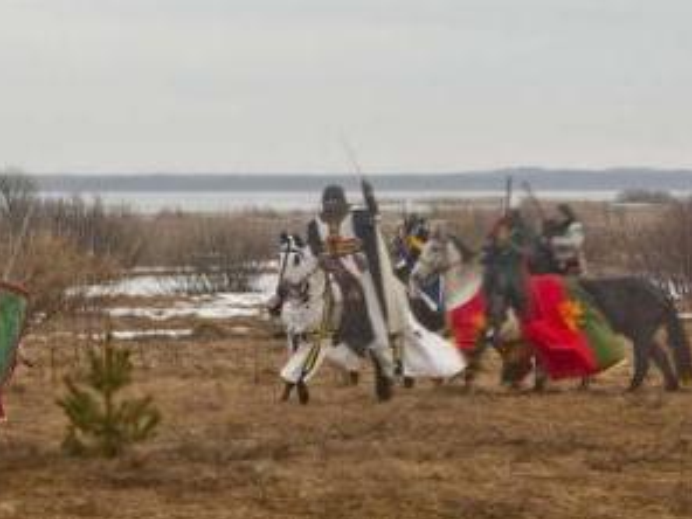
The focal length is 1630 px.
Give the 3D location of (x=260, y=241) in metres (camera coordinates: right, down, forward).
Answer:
(-1.88, -0.39, 35.83)

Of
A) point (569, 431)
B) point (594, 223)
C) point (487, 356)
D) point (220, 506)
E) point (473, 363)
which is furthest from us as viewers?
point (594, 223)

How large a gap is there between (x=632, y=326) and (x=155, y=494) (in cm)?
689

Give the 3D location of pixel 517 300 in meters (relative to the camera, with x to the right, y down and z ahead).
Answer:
(1.61, 0.39, 15.55)

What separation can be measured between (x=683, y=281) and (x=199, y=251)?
9772 millimetres

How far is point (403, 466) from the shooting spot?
37.8 ft

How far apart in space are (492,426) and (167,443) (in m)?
2.73

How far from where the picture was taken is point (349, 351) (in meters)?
14.6

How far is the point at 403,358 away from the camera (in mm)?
14806

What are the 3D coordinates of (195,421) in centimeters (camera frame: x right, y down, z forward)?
(-128, 138, 1374)

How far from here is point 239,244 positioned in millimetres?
33607

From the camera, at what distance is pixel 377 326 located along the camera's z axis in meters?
14.5

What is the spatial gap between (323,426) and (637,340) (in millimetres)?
4135

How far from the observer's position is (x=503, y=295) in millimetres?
15599

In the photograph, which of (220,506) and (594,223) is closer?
(220,506)

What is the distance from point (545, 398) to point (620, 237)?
18159 millimetres

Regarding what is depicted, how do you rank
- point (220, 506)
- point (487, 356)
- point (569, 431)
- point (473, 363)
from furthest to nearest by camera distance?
point (487, 356), point (473, 363), point (569, 431), point (220, 506)

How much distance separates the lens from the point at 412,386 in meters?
16.2

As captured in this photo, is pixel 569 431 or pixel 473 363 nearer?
pixel 569 431

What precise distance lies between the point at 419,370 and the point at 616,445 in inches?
103

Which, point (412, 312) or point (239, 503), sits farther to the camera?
point (412, 312)

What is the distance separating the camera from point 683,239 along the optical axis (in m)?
29.9

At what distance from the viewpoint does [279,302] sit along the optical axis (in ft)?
47.3
